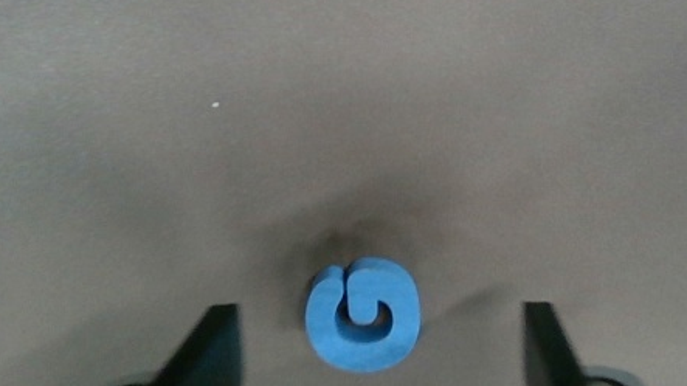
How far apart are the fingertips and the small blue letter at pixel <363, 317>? The distance from the fingertips to the small blue letter at pixel <363, 317> is 5 millimetres.
